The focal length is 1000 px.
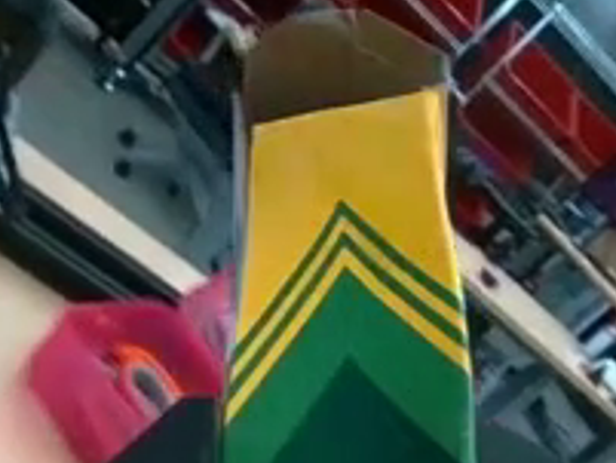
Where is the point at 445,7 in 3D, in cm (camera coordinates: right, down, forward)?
(56.8, -94.3, 429.7)

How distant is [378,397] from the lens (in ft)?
0.313

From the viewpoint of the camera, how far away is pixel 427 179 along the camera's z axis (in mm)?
122

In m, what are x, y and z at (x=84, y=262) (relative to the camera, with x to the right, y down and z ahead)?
(-0.142, 0.019, 0.616)

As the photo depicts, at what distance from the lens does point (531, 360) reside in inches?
125.34

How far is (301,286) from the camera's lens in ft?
0.364

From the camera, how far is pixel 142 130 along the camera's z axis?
3.745 meters

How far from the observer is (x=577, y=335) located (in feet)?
12.010

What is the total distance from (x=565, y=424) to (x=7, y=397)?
3259 millimetres

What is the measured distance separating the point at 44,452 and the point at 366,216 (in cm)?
38.3

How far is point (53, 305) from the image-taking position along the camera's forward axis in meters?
0.579

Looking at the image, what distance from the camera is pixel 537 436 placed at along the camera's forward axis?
3540 mm

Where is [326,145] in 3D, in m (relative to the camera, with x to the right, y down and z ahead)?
(0.002, -0.011, 0.131)

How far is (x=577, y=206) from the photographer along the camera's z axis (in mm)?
4532
